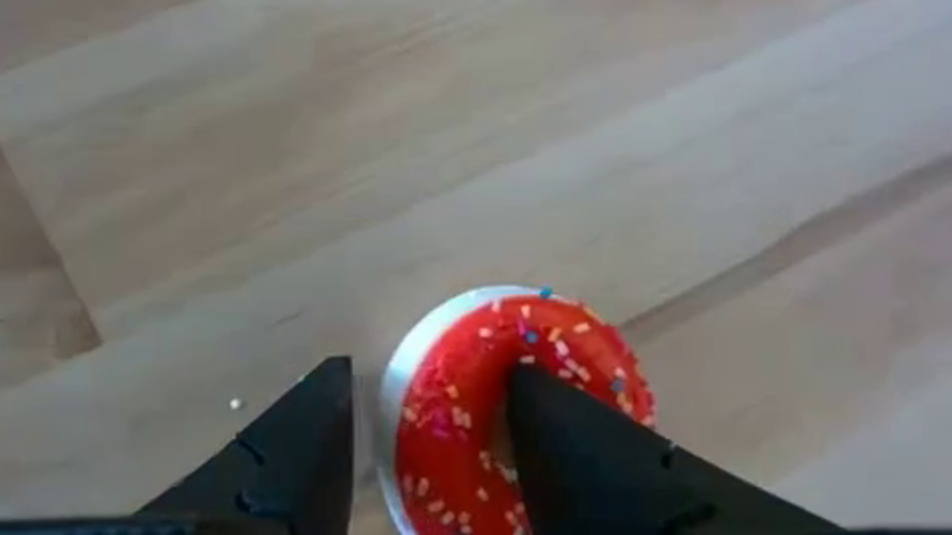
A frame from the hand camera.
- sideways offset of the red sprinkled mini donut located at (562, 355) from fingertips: right by 0.015 m
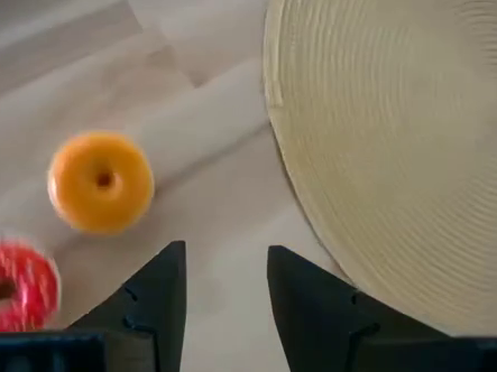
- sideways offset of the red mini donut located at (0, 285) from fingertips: left by 0.095 m
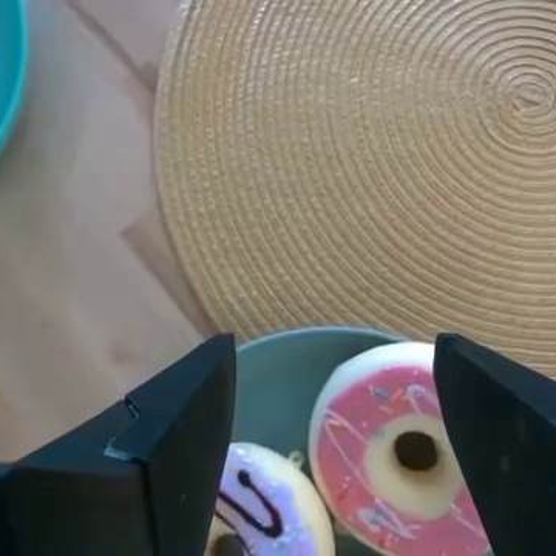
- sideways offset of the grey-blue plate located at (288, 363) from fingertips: left by 0.016 m
